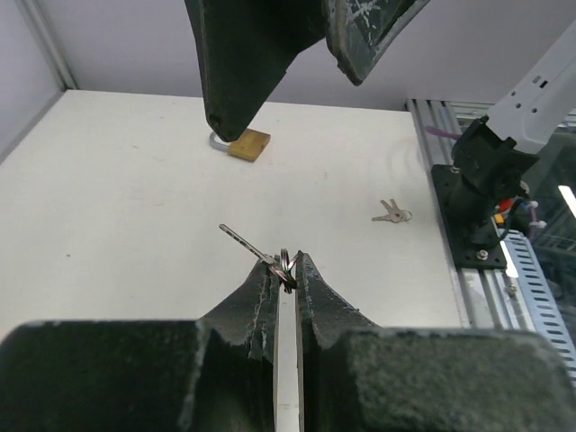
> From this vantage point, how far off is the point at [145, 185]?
Roughly 55.1 cm.
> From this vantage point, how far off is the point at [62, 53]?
Roughly 70.9 cm.
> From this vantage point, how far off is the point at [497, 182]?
Roughly 43.3 cm.
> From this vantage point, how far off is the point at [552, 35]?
Roughly 62.4 cm.
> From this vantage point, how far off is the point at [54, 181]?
Roughly 55.4 cm.
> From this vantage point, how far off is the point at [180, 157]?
Roughly 59.7 cm.
